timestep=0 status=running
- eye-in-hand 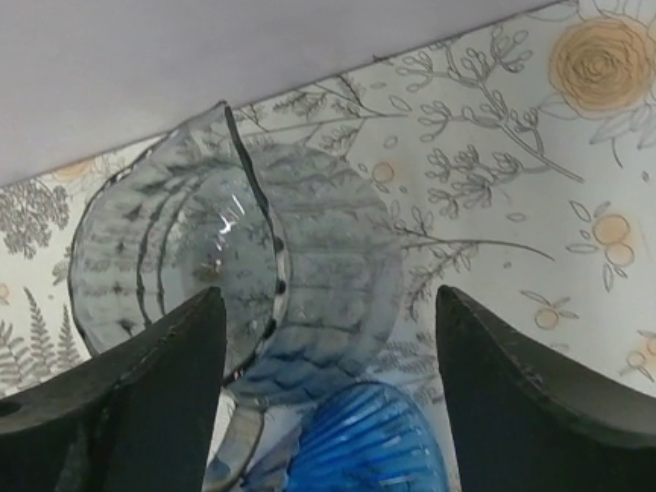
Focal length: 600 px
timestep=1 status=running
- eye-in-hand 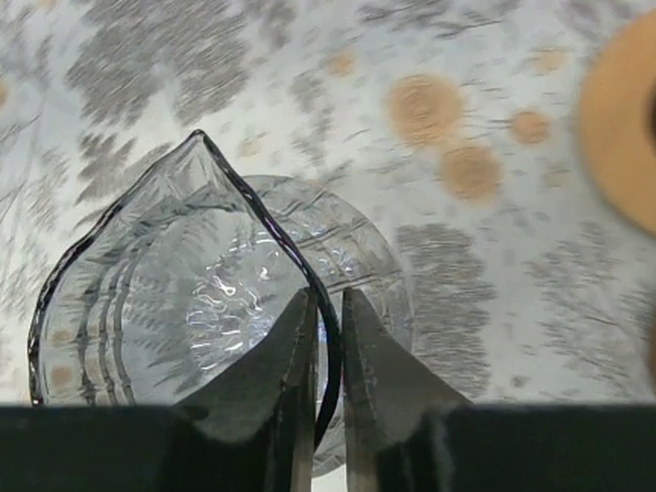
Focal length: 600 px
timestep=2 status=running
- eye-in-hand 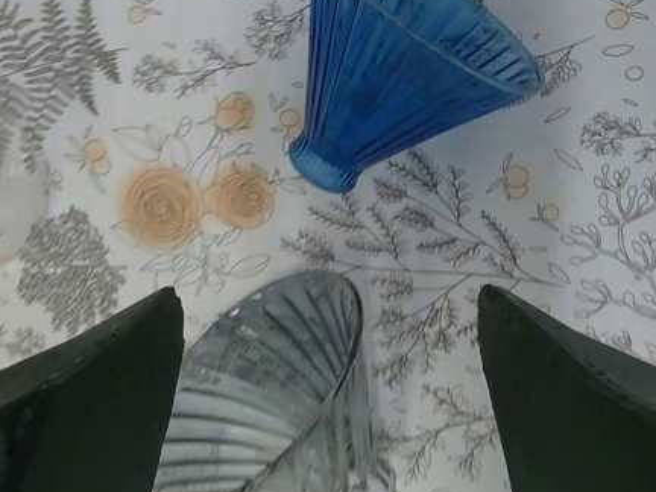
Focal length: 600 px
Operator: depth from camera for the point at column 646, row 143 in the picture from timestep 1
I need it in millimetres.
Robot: About 270 mm.
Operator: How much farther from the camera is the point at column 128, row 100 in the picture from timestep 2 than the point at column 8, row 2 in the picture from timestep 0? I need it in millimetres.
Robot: 104 mm.
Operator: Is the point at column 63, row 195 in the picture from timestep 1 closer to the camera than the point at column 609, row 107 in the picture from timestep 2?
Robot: No.
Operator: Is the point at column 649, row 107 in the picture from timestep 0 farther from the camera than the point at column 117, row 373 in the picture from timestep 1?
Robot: Yes.
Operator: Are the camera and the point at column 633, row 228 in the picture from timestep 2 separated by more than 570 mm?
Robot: No.
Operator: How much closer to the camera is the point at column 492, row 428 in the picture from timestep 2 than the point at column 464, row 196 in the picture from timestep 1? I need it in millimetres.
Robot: 41 mm.
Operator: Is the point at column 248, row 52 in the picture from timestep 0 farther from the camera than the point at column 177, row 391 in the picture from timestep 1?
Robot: Yes.
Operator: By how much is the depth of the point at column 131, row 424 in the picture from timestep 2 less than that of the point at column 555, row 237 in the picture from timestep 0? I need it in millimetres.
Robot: 122 mm.
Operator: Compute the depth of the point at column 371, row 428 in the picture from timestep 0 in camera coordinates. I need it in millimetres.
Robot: About 239 mm.
